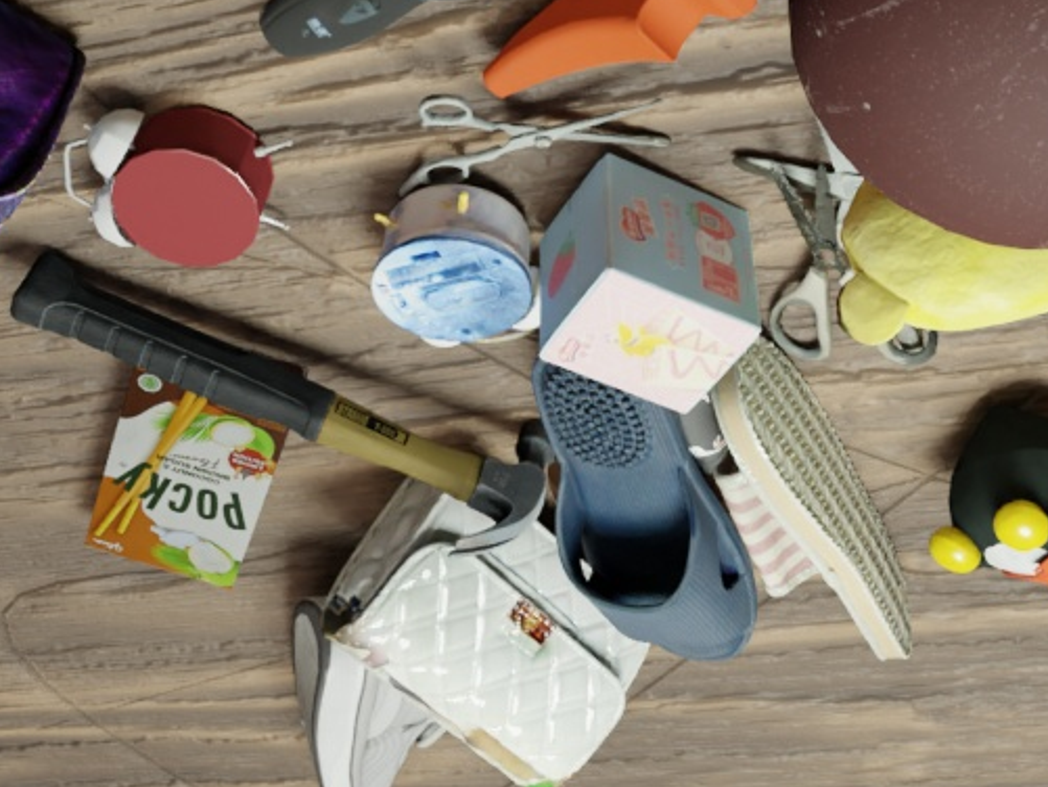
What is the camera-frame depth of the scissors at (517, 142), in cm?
103.6
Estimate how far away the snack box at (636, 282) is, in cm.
103.7
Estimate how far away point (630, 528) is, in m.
1.074
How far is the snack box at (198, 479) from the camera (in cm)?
121.6
